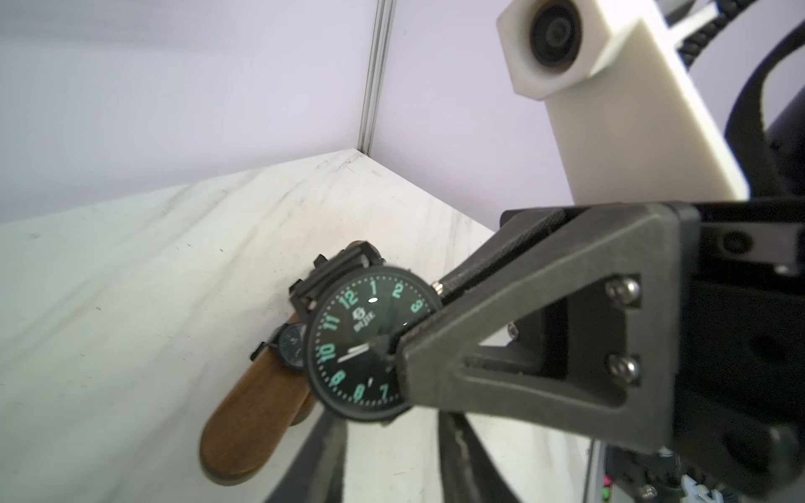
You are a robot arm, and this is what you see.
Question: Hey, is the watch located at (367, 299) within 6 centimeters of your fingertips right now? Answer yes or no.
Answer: yes

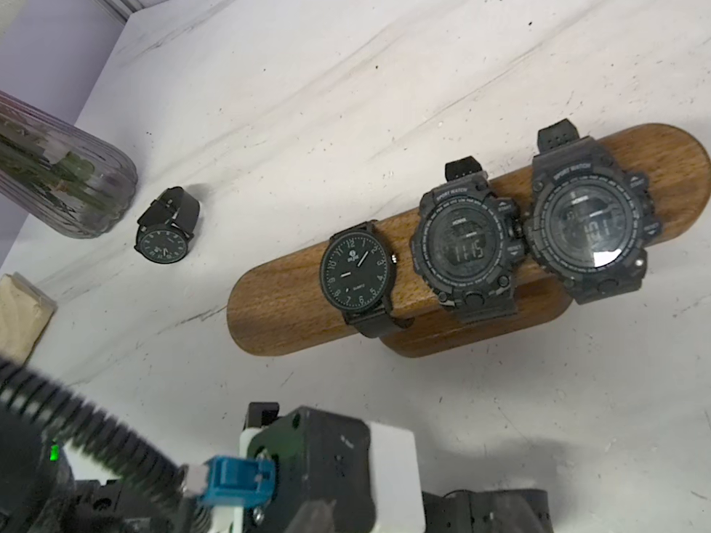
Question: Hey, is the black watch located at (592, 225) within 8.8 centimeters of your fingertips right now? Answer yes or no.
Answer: no

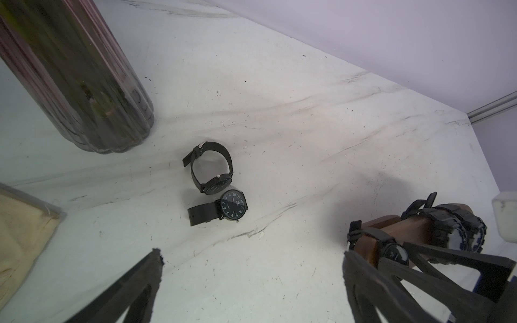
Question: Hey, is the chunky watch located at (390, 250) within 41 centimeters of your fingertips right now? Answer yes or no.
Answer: yes

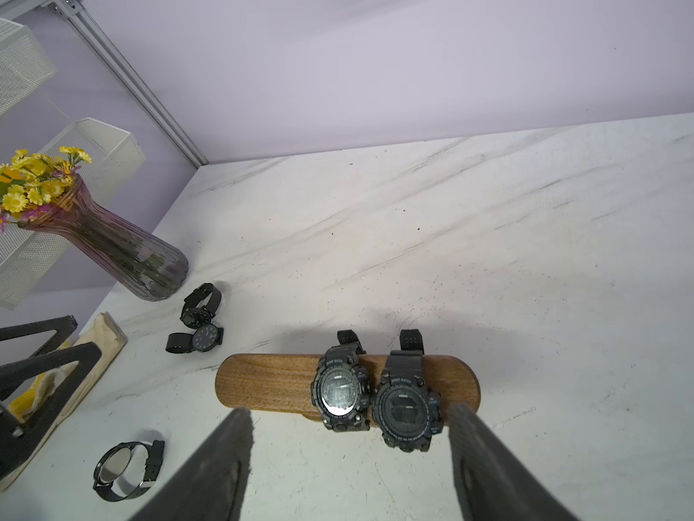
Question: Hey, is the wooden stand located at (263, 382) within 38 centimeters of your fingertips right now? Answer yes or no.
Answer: yes

